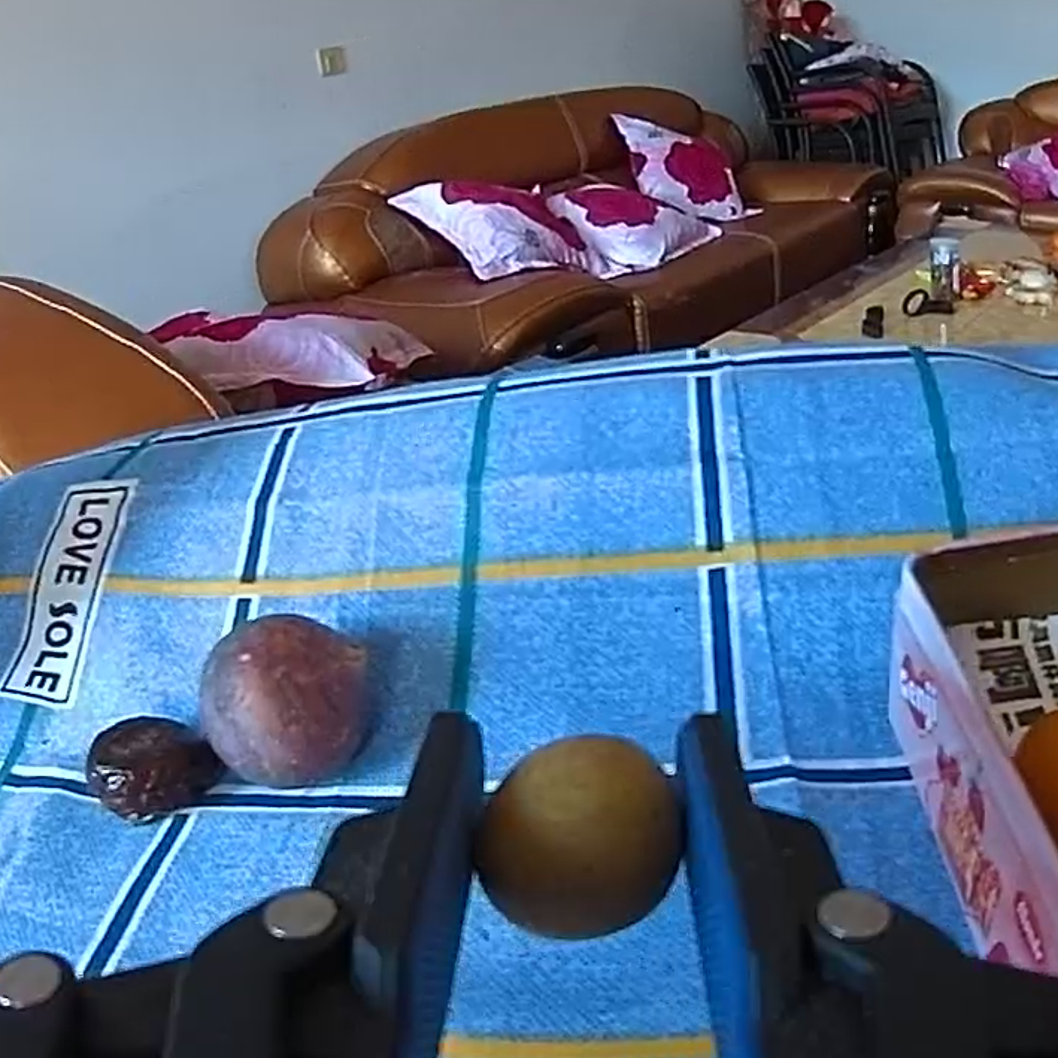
Q: To bring the yellow-brown round fruit located at (578, 839) to the pink tin located at (963, 806), is the motion to the right or to the left in the image?
A: Right.
Q: With the camera as the reference point, is the yellow-brown round fruit located at (578, 839) closer or farther than the pink tin located at (963, 806)?
A: Closer.
Q: Hey, quick question: would the yellow-brown round fruit located at (578, 839) be too wide for the gripper if the fingers open to 0.059 m? Write 1 for yes and 0 for no.
A: 0
